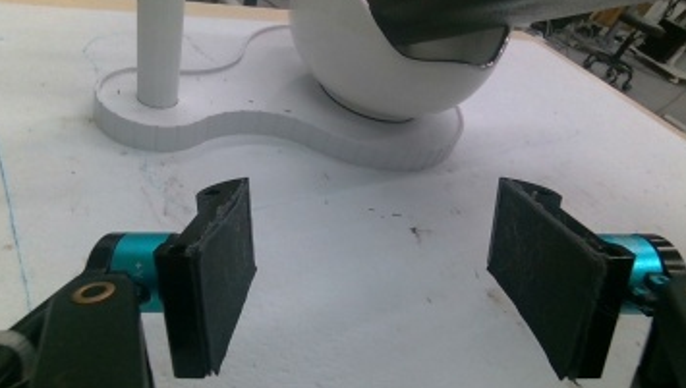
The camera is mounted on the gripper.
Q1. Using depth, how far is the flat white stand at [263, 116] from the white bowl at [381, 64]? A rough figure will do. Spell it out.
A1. Seventy-three millimetres.

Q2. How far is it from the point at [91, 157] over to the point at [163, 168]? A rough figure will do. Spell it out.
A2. Thirty-two millimetres.

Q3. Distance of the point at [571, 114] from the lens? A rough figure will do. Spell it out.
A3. Four hundred fifty-four millimetres.

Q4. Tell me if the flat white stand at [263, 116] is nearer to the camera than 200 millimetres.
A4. No.

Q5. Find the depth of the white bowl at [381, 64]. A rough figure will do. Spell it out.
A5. Two hundred twenty-seven millimetres.

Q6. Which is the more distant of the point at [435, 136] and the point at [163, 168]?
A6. The point at [435, 136].

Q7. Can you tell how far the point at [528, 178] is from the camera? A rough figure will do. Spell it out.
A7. Three hundred sixteen millimetres.

